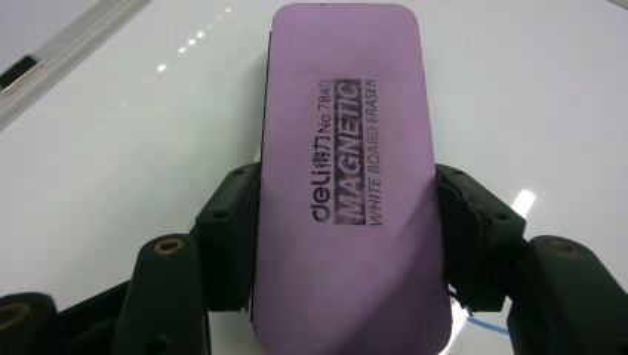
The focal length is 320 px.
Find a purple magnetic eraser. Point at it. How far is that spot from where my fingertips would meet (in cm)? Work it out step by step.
Where the fingertips would meet: at (341, 199), depth ≈ 11.4 cm
Purple magnetic eraser: at (350, 298), depth ≈ 7.7 cm
Forward = object depth − fingertip depth = 7.7 − 11.4 = -3.7 cm
Right of the fingertips ≈ -0.1 cm
Down from the fingertips ≈ 2.1 cm
Straight-line distance = √(forward² + right² + down²) = √((-3.7)² + (-0.1)² + 2.1²) = 4.3 cm
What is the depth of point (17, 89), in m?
0.14
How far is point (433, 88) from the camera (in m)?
0.14
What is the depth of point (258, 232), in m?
0.08
